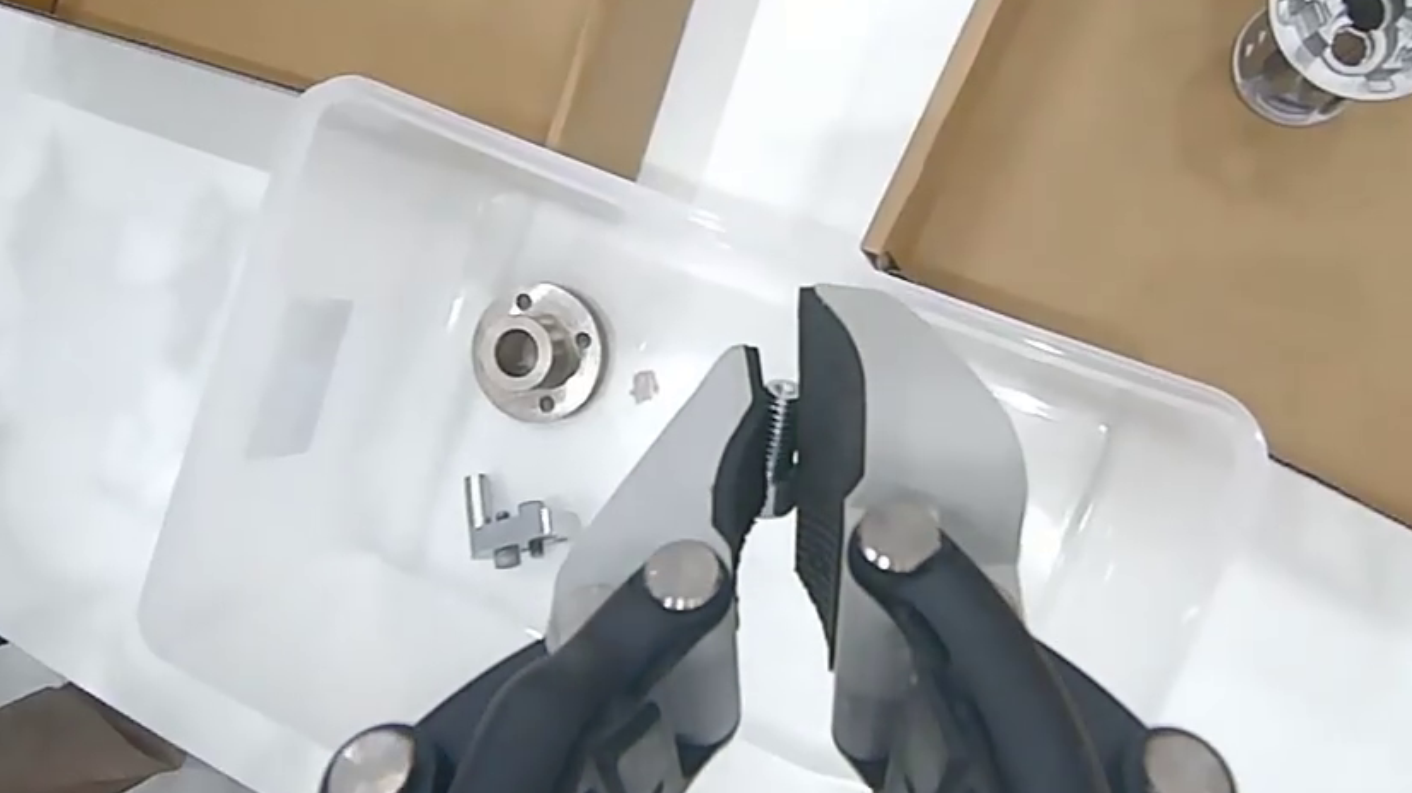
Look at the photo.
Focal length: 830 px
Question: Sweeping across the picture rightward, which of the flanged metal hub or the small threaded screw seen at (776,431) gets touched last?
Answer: the small threaded screw

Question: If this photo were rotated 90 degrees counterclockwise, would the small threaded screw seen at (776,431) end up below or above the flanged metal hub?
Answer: above

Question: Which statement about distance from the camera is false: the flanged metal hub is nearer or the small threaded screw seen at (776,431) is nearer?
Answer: the flanged metal hub is nearer

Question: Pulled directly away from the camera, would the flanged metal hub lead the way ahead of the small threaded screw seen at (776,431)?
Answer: yes

